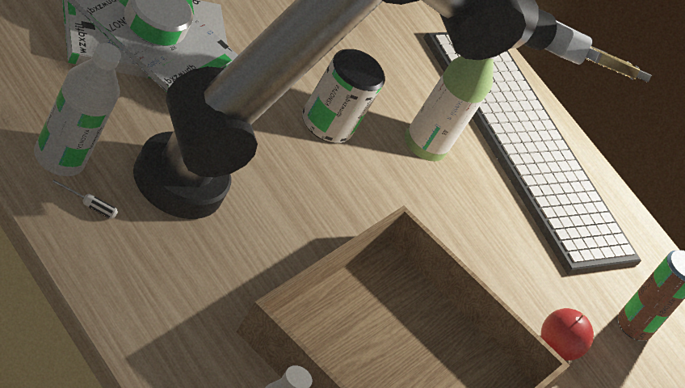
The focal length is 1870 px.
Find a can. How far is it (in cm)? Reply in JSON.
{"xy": [655, 298], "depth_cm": 239.4}
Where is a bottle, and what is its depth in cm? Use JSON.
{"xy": [449, 107], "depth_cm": 244.7}
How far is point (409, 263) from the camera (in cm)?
235.9
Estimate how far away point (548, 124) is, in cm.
265.1
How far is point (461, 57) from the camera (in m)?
2.43
